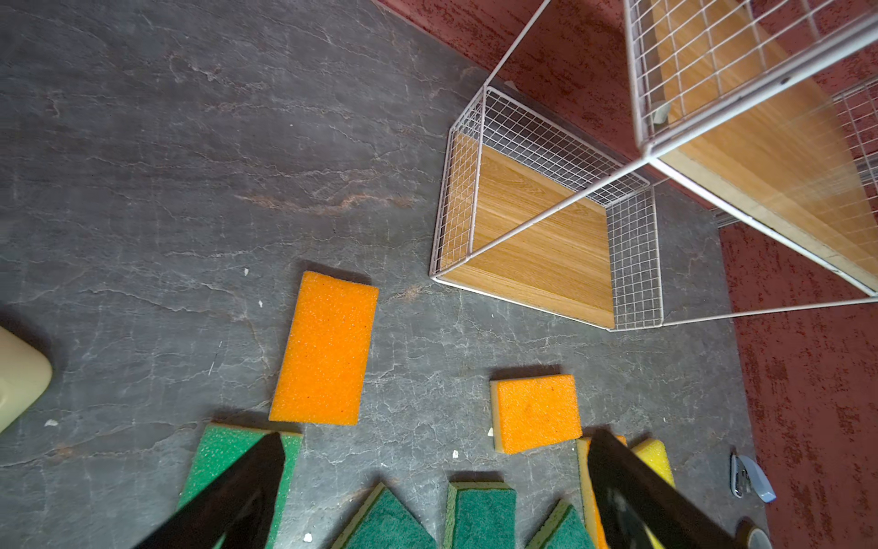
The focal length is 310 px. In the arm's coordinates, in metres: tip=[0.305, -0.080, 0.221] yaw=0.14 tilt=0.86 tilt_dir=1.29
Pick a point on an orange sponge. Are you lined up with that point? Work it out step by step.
Orange sponge: pixel (318, 391)
Where the gripper would land if lowered straight down: (332, 402)
Offset right in the image ~ -0.012 m
Offset up in the image ~ 0.009 m
Image right, in the arm's axes = (cos(yaw), sin(yaw)) = (cos(0.14), sin(0.14)) = (0.990, 0.140)
Image up, in the arm's axes = (-sin(yaw), cos(yaw)) = (-0.140, 0.990)
Move = offset right * image right + offset up * image up = -0.012 * (0.990, 0.140) + 0.009 * (-0.140, 0.990) = (-0.013, 0.007) m
Target = tip + move = (0.305, -0.080) + (-0.013, 0.007) = (0.292, -0.073) m
Length of the move = sqrt((-0.013)**2 + 0.007**2) = 0.015 m
Lined up (within 0.02 m)? 0.015 < 0.02, so yes
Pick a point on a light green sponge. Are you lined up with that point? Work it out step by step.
Light green sponge: pixel (227, 441)
Where the gripper would land if lowered straight down: (332, 402)
Offset right in the image ~ -0.073 m
Offset up in the image ~ -0.022 m
Image right, in the arm's axes = (cos(yaw), sin(yaw)) = (cos(0.14), sin(0.14)) = (0.990, 0.140)
Image up, in the arm's axes = (-sin(yaw), cos(yaw)) = (-0.140, 0.990)
Move = offset right * image right + offset up * image up = -0.073 * (0.990, 0.140) + (-0.022) * (-0.140, 0.990) = (-0.069, -0.032) m
Target = tip + move = (0.305, -0.080) + (-0.069, -0.032) = (0.236, -0.112) m
Length of the move = sqrt((-0.069)**2 + (-0.032)**2) = 0.076 m
Lined up (within 0.02 m)? 0.076 >= 0.02, so no
